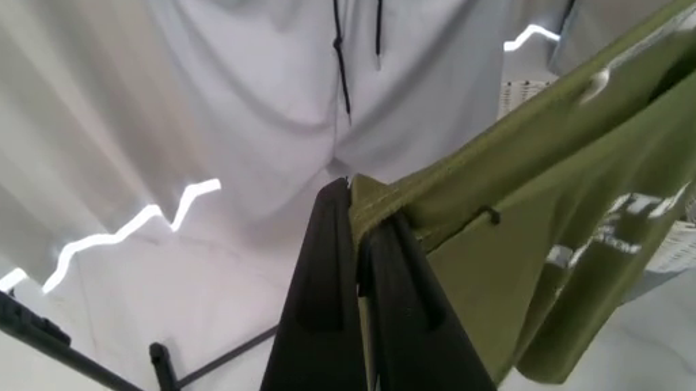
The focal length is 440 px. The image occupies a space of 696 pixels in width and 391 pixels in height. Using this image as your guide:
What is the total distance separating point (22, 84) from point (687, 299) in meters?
1.586

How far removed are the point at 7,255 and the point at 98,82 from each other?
0.569 m

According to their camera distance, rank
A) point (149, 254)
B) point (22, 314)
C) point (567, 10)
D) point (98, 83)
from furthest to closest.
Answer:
point (567, 10), point (149, 254), point (98, 83), point (22, 314)

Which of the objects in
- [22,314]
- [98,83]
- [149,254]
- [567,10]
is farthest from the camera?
[567,10]

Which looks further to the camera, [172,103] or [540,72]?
[540,72]

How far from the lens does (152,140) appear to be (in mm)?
1211

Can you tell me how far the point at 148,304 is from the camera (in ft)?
3.878

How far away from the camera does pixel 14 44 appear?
0.872m

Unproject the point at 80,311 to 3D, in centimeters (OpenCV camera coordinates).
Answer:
(-75.9, 33.0, 118.2)

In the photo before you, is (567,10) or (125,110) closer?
(125,110)

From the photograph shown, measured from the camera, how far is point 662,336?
1.016 meters

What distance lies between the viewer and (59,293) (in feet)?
4.020

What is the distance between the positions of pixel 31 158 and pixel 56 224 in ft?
0.816

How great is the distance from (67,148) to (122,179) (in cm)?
18.6

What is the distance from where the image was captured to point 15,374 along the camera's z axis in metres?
1.079

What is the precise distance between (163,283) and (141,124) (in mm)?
451

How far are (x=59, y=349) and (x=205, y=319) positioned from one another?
524 mm

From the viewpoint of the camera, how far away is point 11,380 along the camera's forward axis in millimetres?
1070

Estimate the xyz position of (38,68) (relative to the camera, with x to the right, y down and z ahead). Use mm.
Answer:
(-687, -283, 929)

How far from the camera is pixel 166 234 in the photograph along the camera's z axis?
4.365 feet

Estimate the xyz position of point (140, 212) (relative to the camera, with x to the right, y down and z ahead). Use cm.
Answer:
(-65.6, 5.4, 134.2)

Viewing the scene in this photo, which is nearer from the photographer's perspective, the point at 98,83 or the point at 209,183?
the point at 98,83

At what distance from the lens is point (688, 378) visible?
0.956 metres
